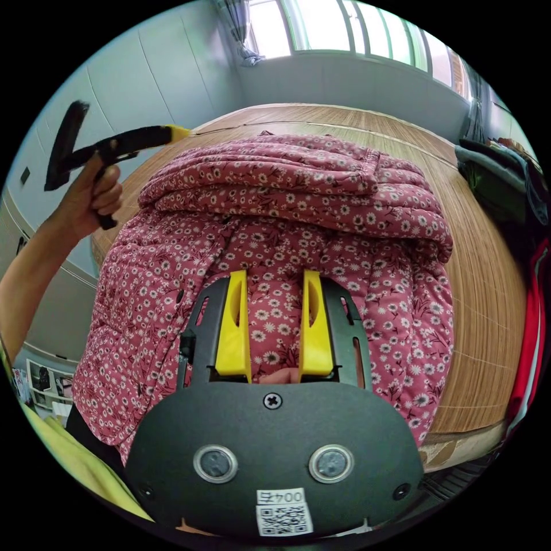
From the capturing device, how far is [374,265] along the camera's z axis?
15.3 cm

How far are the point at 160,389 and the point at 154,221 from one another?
0.879 feet

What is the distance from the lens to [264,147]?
169 millimetres

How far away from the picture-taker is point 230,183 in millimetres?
174

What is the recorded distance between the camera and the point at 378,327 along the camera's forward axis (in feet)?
0.39

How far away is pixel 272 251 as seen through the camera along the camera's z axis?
0.17 meters

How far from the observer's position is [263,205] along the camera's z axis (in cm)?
16.9

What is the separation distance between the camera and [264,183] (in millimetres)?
157

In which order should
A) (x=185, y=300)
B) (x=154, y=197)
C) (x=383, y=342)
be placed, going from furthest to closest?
(x=154, y=197), (x=185, y=300), (x=383, y=342)

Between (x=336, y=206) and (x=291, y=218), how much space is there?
0.05 m

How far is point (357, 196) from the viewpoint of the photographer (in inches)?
5.36

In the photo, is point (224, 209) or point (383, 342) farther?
point (224, 209)

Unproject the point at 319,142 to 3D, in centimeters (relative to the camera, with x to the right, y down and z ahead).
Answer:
(6.0, -19.2, 17.0)

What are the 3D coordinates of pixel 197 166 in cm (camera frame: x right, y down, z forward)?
(-10.8, -15.6, 17.0)

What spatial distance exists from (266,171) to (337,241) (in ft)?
0.36

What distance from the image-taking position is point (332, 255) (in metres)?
0.16

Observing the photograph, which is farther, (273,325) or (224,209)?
(224,209)

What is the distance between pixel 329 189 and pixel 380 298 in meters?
0.12

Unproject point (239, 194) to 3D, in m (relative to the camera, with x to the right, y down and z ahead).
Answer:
(-0.045, -0.103, 0.174)

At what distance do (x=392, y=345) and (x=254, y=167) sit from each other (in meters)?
0.22

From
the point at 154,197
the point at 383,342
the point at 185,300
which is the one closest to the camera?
the point at 383,342

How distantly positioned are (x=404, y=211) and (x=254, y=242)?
167mm

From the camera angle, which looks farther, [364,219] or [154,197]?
[154,197]
